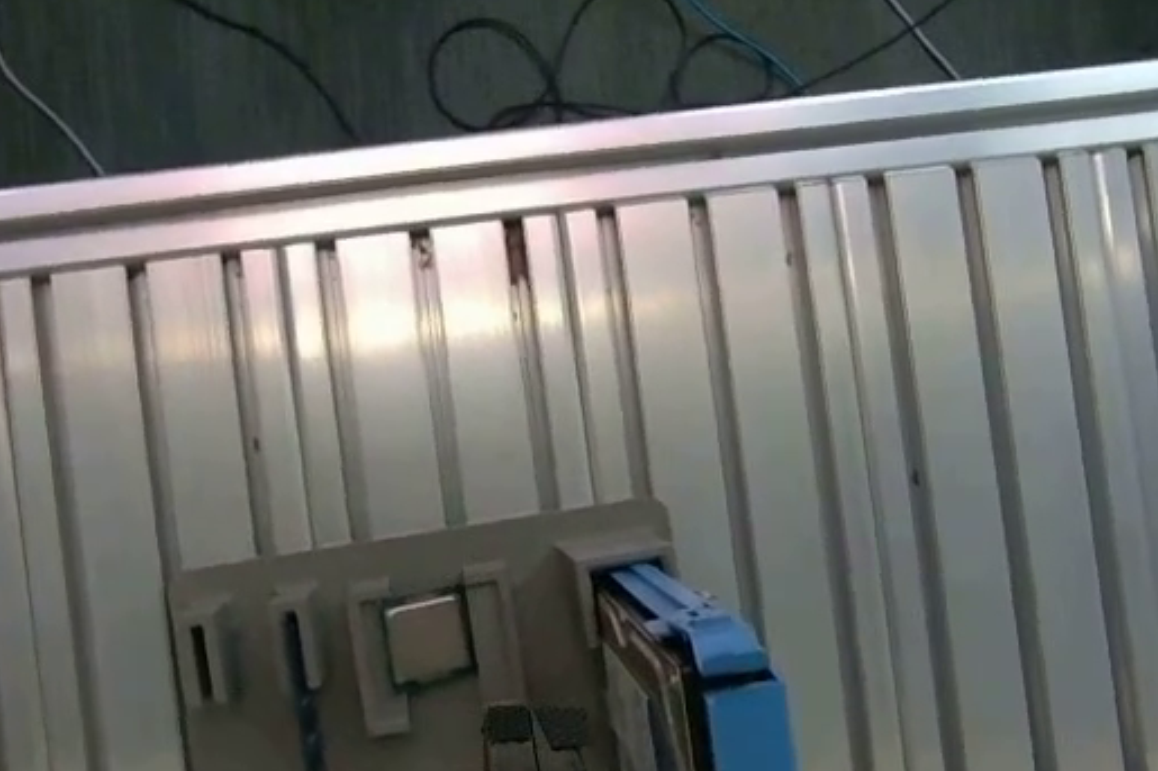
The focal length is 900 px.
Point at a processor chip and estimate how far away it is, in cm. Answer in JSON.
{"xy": [428, 637], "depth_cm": 35.5}
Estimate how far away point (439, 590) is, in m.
0.361
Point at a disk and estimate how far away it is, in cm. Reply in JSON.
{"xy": [709, 693], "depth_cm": 21.7}
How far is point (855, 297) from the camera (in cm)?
38.4
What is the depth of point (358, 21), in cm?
122.3
